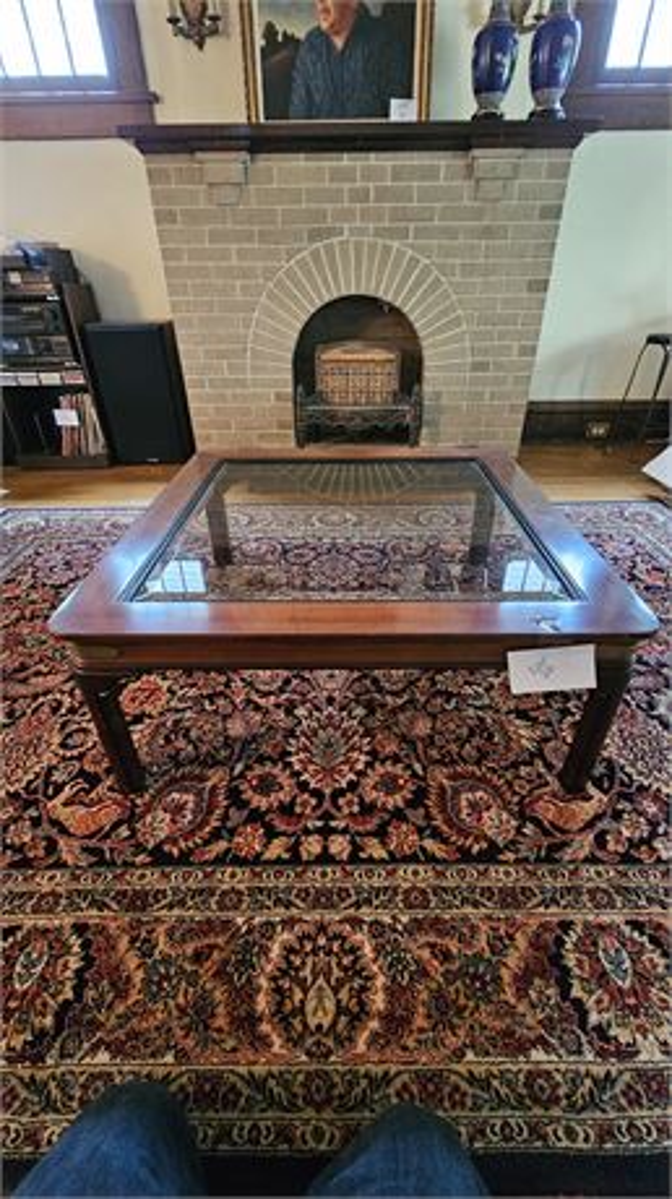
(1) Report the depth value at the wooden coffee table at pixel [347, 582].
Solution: 1201 mm
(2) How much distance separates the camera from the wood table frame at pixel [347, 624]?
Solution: 1005 mm
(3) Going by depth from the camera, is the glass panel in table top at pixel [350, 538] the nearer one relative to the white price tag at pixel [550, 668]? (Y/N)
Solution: N
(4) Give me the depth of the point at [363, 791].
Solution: 1202 mm
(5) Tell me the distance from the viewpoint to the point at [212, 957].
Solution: 980 mm
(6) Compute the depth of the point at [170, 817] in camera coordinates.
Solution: 1165 mm
